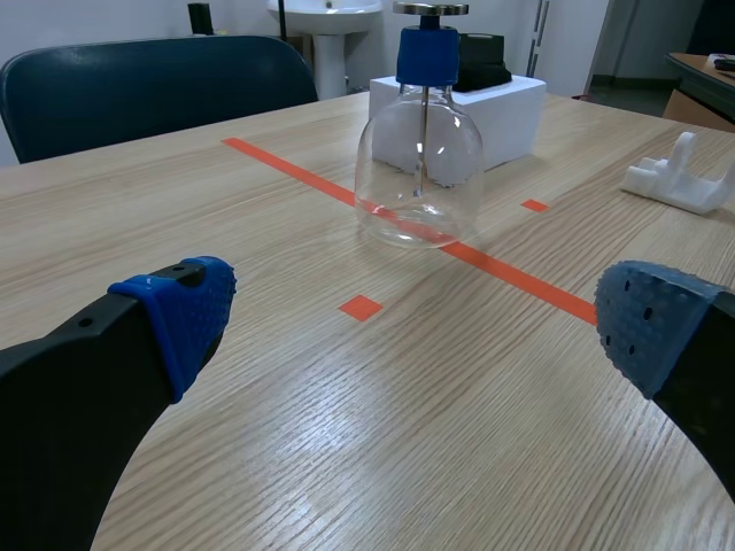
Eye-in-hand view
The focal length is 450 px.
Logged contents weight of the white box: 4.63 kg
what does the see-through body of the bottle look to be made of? Clear glass or plastic
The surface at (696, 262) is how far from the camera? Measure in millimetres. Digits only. 350
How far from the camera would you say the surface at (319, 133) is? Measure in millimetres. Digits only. 559
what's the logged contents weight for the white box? The white box's contents are logged at 4.63 kg.
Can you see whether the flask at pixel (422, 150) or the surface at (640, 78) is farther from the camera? surface at (640, 78)
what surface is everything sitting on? A light wood-grain table
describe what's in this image Two gripper fingers with blue textured pads reach over a table where a clear bottle with a blue neck and metal top stands near a white box and a white plastic part.
